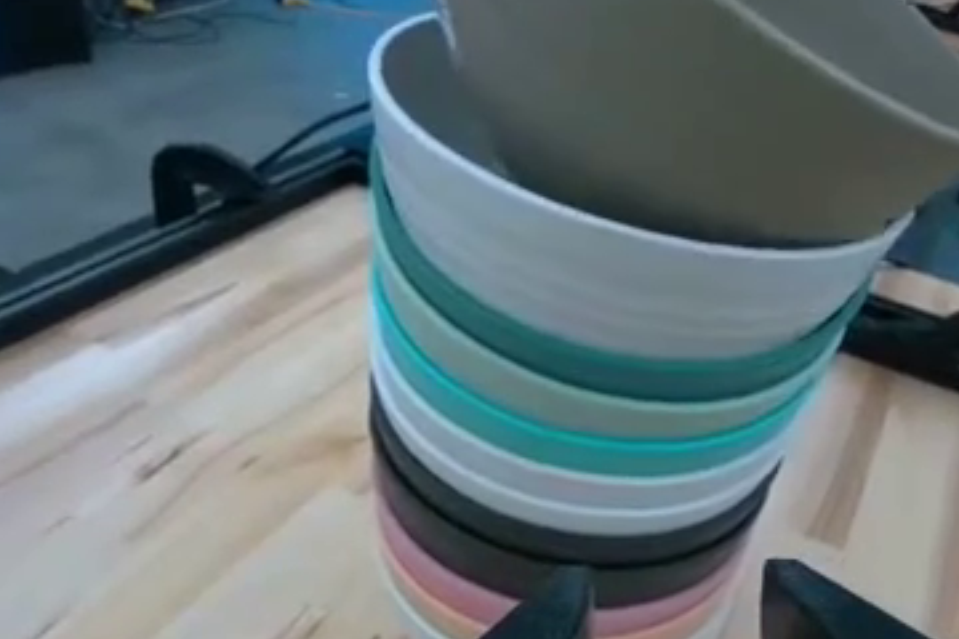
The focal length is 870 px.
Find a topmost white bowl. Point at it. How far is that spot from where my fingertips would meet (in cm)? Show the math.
Where the fingertips would meet: pixel (674, 601), depth ≈ 11.0 cm
Topmost white bowl: pixel (630, 291), depth ≈ 19.1 cm
Forward = object depth - fingertip depth = 19.1 - 11.0 = 8.1 cm
Right of the fingertips ≈ -0.2 cm
Down from the fingertips ≈ -5.4 cm
Straight-line distance = √(forward² + right² + down²) = √(8.1² + (-0.2)² + (-5.4)²) = 9.7 cm
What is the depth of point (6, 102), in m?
2.852
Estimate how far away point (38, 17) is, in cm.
302.7
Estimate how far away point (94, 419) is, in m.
0.475
